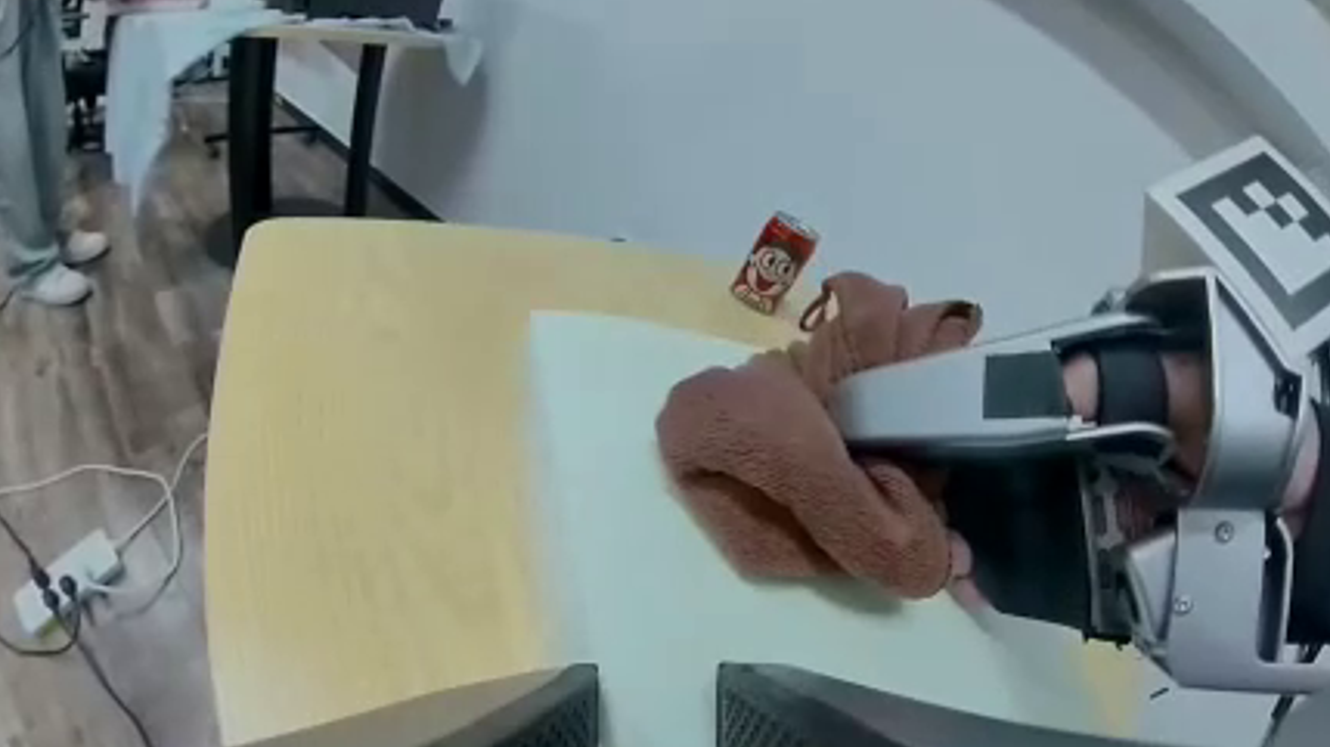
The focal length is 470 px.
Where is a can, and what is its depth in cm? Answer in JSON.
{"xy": [776, 265], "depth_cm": 40.6}
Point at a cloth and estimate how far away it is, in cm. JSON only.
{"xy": [795, 463], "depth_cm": 13.4}
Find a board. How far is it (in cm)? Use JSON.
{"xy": [609, 488], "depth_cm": 14.6}
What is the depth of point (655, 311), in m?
0.36
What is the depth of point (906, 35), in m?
0.69
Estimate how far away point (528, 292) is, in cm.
30.9
